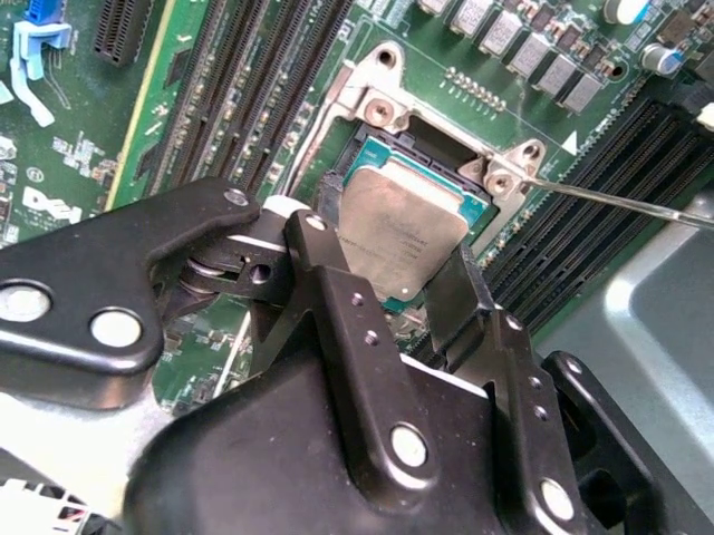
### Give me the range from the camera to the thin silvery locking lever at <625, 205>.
~0.118 m

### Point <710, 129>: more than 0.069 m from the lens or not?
yes

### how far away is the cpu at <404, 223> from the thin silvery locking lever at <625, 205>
~0.062 m

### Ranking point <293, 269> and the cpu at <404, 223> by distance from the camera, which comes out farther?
the cpu at <404, 223>

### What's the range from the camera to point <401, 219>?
~0.142 m

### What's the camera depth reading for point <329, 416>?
~0.067 m

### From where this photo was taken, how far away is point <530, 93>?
~0.132 m

